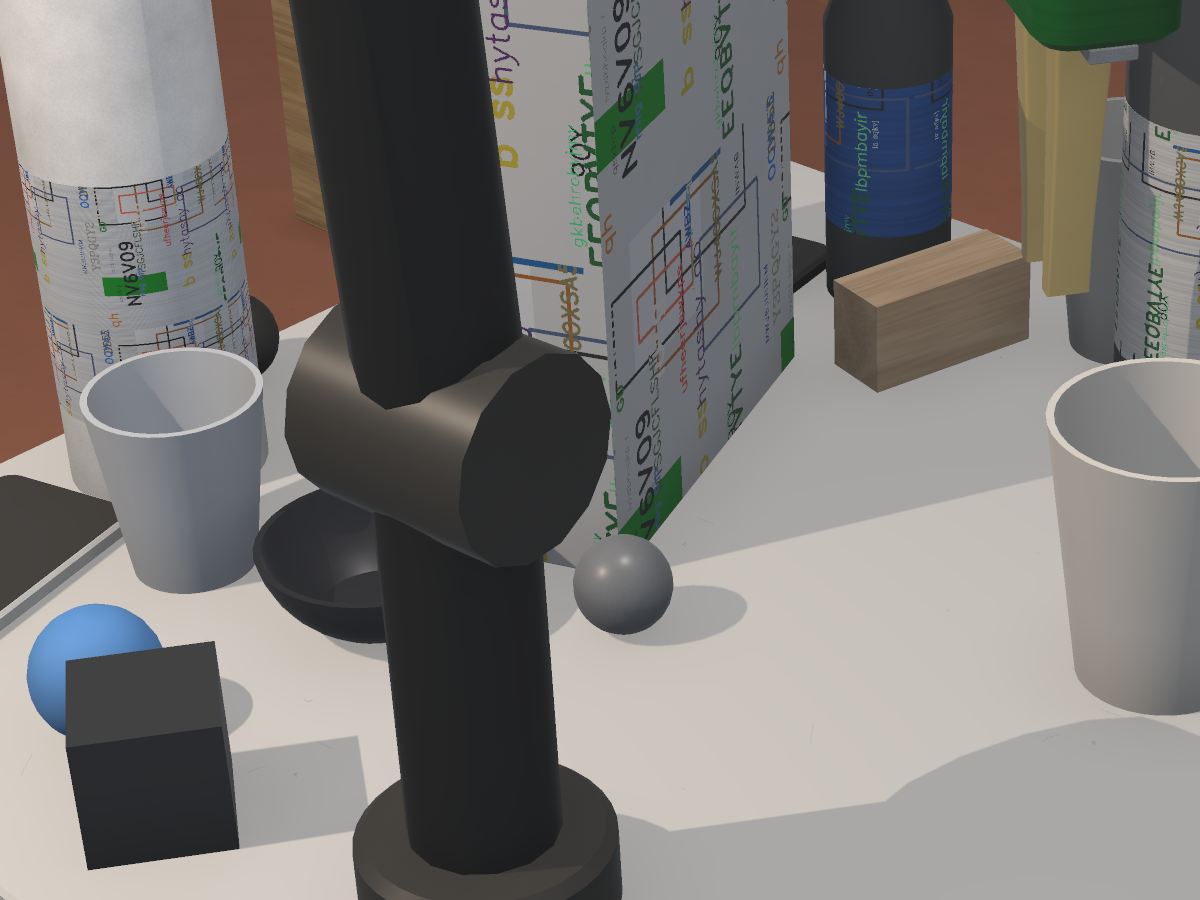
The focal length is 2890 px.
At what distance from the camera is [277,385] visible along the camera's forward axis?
1.344 metres

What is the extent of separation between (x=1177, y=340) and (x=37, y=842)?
510mm

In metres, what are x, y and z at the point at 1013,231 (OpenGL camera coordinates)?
(0.433, 0.229, -3.027)

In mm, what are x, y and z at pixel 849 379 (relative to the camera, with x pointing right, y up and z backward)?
(114, 32, -1321)

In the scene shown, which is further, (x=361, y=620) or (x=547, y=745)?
(x=361, y=620)

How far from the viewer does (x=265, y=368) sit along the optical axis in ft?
4.390

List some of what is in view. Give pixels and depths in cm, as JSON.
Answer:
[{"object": "block", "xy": [931, 310], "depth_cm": 130.5}, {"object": "cube", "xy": [150, 755], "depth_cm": 102.0}]

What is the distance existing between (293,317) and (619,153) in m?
1.861

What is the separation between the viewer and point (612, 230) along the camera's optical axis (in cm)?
111.7

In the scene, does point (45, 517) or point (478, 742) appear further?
point (45, 517)

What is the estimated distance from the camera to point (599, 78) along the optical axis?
1.081m

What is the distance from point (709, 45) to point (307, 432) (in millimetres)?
343

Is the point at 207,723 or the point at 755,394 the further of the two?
the point at 755,394

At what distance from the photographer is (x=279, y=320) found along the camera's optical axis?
294.1cm

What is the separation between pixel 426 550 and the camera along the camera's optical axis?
0.907m

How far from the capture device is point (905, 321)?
4.263 feet

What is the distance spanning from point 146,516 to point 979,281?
0.397 meters

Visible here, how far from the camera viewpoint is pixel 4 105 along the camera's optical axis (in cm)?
345.6
